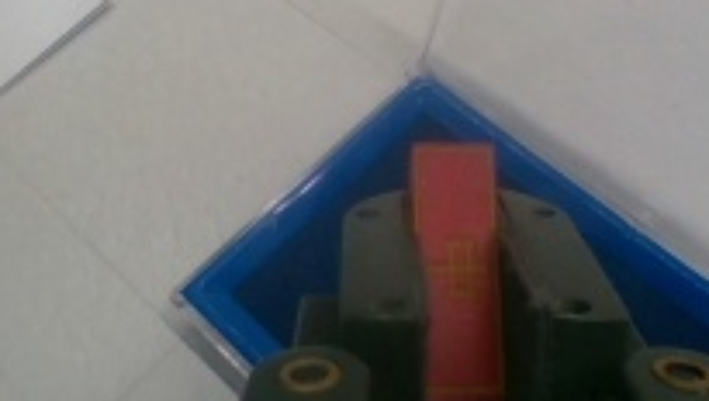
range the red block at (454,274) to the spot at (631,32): 5.9 inches
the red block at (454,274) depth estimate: 3.7 inches
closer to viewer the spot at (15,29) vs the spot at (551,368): the spot at (551,368)
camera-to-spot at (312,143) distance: 8.1 inches
